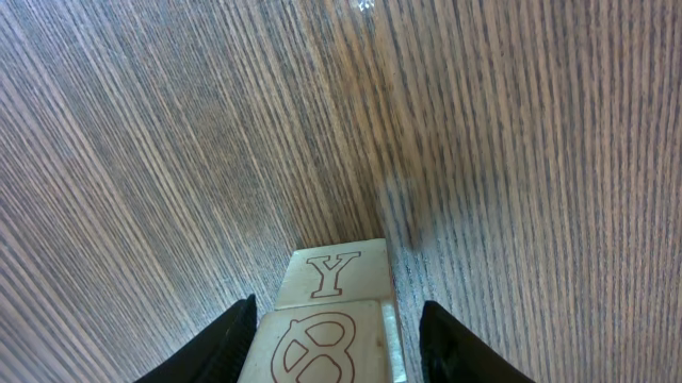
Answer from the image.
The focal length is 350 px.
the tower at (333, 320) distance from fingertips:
1.7 cm
